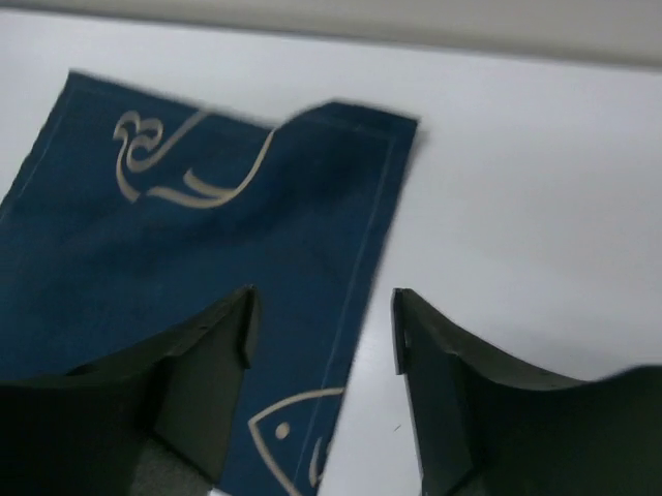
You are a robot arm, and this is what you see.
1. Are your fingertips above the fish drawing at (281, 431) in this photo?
Yes.
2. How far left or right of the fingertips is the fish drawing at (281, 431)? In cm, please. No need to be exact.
Left 4 centimetres.
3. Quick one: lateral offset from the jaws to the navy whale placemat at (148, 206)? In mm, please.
Left 200 millimetres.
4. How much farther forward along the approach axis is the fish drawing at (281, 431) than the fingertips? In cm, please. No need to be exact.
2 centimetres.
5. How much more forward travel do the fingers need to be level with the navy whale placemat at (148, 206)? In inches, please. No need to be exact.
9 inches.
